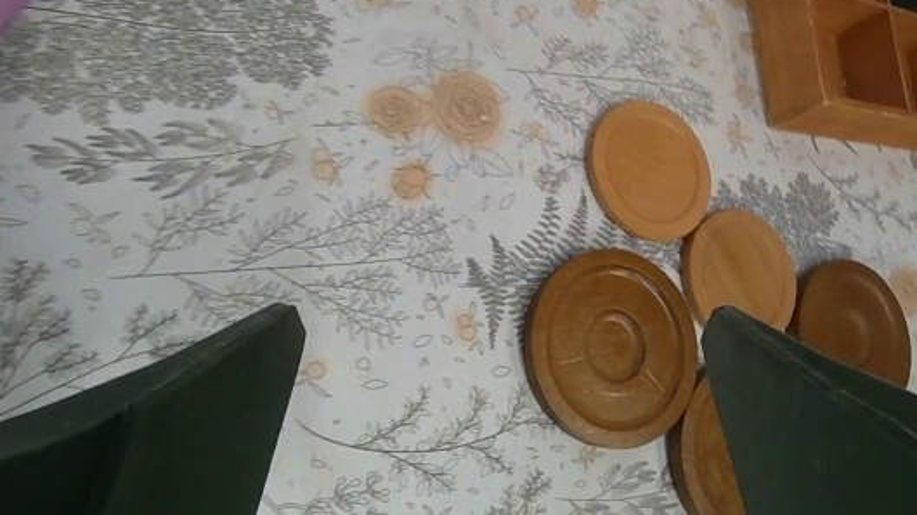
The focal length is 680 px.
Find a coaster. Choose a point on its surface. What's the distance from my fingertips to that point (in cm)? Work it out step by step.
Where the fingertips would meet: at (500, 317), depth ~ 14.9 cm
Coaster: at (611, 340), depth ~ 37.4 cm
Forward = object depth - fingertip depth = 37.4 - 14.9 = 22.5 cm
Right of the fingertips ~ 5.6 cm
Down from the fingertips ~ 4.1 cm
Total distance = sqrt(forward**2 + right**2 + down**2) = sqrt(22.5**2 + 5.6**2 + 4.1**2) = 23.5 cm
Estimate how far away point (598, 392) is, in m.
0.362
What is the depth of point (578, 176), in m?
0.397
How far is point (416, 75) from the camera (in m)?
0.366
